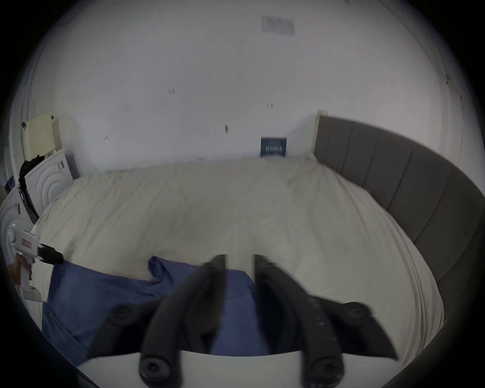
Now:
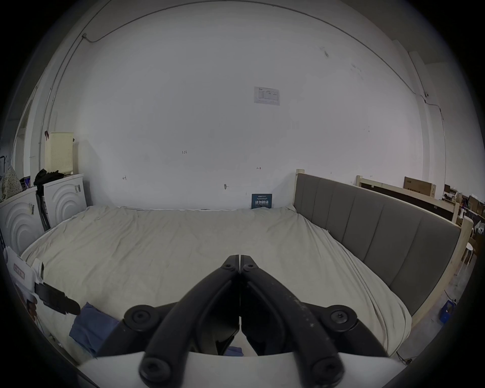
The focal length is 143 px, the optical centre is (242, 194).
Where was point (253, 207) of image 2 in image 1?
[263, 154]
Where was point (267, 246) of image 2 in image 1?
[292, 210]
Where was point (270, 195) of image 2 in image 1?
[284, 140]
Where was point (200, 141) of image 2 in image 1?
[191, 76]
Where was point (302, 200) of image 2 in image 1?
[327, 148]
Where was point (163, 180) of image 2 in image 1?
[148, 130]
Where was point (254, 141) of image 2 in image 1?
[263, 72]
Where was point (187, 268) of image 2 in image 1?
[166, 254]
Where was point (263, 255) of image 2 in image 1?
[288, 225]
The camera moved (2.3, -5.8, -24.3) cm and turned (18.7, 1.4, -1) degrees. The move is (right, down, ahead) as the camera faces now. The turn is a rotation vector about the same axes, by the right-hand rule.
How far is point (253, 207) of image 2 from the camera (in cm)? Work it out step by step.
Match in image 1: (263, 154)
Lens distortion: small
With the camera's turn undone = (263, 154) rotated by (-18.7, -1.4, 1) degrees = (259, 202)
Parallax in x = 259 - 253 = 6 px, too small to triangulate
Depth by eye ≈ 122.8 cm
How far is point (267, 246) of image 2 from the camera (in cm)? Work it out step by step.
Match in image 1: (292, 210)
Lens distortion: small
With the camera's turn undone = (292, 210) rotated by (-18.7, -1.4, 1) degrees = (292, 262)
Parallax in x = 292 - 267 = 25 px
Pixels from centre = 292 - 242 = 50 px
Depth = (focal length · move right - pixels from centre · move ahead) / parallax = (143 · 2.3 - 50 · (-24.3)) / 25 = (328.9 - (-1215)) / 25 = 1543.9 / 25 = 61.8 cm
